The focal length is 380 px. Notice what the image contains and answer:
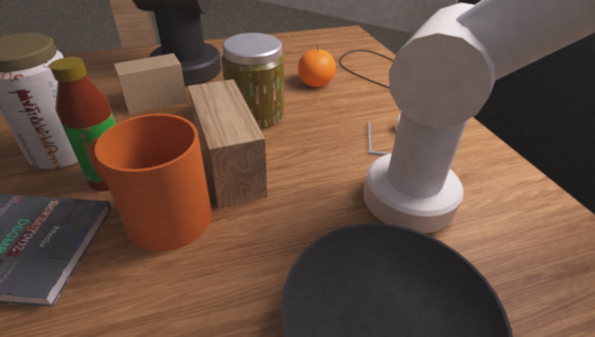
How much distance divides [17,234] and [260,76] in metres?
0.33

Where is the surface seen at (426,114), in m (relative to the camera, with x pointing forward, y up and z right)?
(0.336, 0.047, 0.114)

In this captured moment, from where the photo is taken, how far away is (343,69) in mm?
728

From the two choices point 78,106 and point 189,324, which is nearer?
point 189,324

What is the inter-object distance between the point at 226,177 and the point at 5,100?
0.26m

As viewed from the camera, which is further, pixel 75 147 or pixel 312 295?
pixel 75 147

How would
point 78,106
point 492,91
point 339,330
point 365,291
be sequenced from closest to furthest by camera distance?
point 339,330, point 365,291, point 78,106, point 492,91

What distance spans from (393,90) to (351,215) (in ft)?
0.52

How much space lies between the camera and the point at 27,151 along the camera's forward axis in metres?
0.46

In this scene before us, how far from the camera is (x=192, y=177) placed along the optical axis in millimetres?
362

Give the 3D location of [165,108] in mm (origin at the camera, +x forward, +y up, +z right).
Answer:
(606, 96, -210)

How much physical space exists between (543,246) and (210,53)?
0.59 m

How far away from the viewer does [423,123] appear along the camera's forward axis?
34.2 cm

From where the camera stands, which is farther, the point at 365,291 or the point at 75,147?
the point at 75,147

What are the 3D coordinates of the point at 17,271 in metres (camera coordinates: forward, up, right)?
(0.353, -0.095, -0.260)

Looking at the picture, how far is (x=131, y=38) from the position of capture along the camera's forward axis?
143.2 cm

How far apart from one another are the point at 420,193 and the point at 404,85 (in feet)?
0.43

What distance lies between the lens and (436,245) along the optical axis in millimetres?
360

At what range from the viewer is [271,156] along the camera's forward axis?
1.700ft

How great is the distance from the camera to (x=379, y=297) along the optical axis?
0.35m

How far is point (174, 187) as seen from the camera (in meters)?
0.35

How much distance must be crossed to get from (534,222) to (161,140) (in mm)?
429

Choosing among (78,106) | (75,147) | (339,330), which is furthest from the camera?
(75,147)
